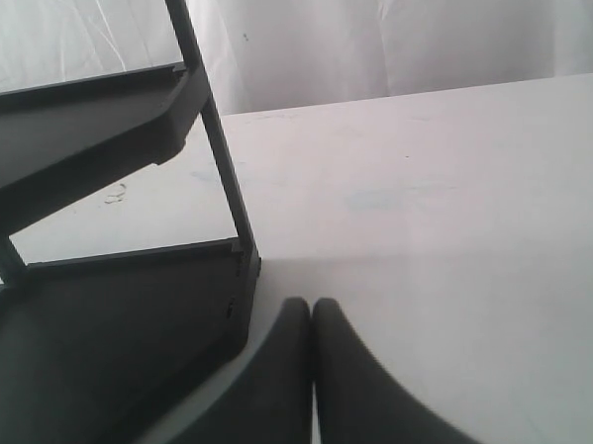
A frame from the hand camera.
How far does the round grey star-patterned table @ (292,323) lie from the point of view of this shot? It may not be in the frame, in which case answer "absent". absent
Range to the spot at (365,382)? 79 mm.
